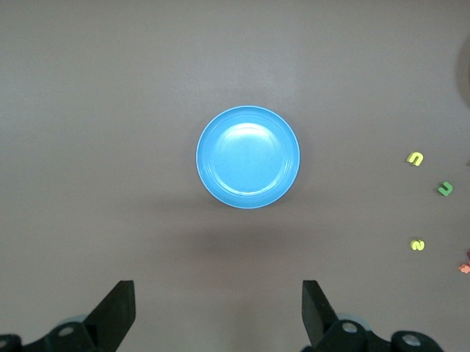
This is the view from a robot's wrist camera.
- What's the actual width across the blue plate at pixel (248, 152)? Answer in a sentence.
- The estimated width of the blue plate at pixel (248, 152) is 19.7 centimeters.
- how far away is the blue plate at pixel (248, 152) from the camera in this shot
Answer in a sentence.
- The camera depth at the blue plate at pixel (248, 152) is 55.9 centimeters.
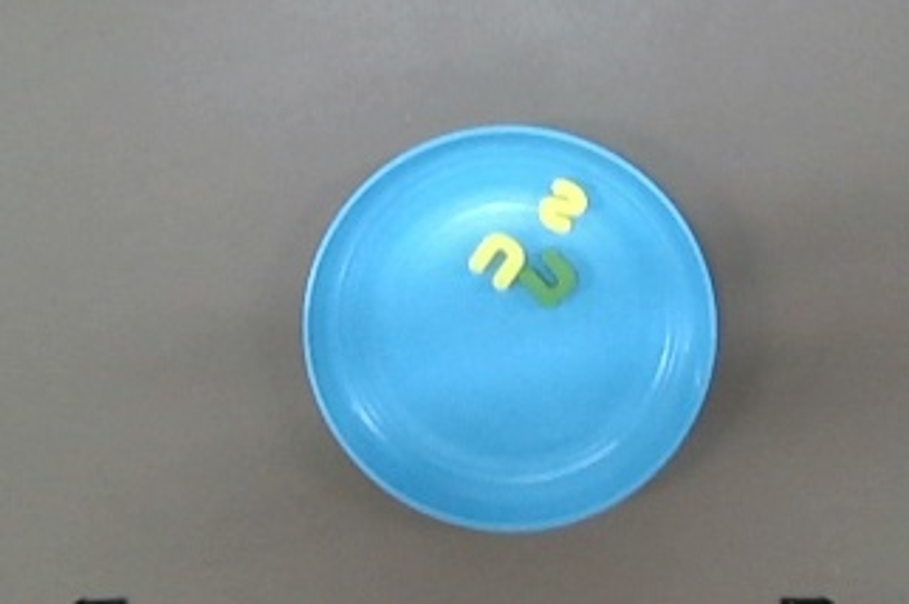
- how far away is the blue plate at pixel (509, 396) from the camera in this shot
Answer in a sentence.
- The camera depth at the blue plate at pixel (509, 396) is 54.4 centimeters.
